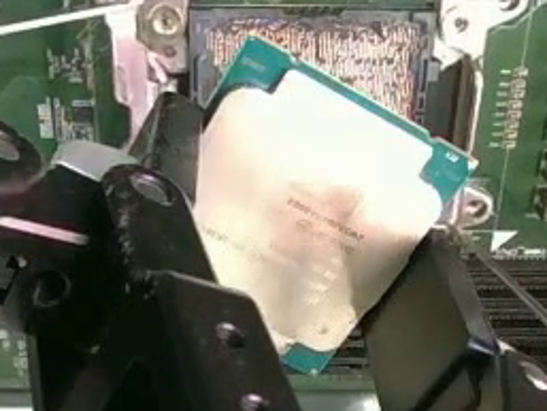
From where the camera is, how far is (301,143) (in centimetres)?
14.0

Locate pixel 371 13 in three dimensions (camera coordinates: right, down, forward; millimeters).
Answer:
(23, -46, 207)

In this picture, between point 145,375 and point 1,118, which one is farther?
point 1,118

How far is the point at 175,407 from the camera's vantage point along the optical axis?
7.7 cm

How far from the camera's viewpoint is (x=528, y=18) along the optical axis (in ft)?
0.70

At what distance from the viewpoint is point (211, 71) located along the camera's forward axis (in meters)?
0.21

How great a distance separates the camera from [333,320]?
15.5 centimetres

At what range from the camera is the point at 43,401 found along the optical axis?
0.342 ft

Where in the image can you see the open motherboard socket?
(320,52)

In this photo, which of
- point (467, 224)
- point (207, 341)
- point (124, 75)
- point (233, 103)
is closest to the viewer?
point (207, 341)

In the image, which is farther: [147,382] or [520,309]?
[520,309]

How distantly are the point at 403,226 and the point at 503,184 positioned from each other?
93mm

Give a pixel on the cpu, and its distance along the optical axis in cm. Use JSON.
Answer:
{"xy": [311, 231], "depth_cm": 14.7}

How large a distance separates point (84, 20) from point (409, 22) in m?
0.08

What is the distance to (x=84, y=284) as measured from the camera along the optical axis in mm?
107

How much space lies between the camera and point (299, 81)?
13.7cm

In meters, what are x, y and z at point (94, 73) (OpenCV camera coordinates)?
(-0.045, -0.033, 0.213)

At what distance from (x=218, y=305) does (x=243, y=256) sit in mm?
58

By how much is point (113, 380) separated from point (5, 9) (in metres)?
0.14
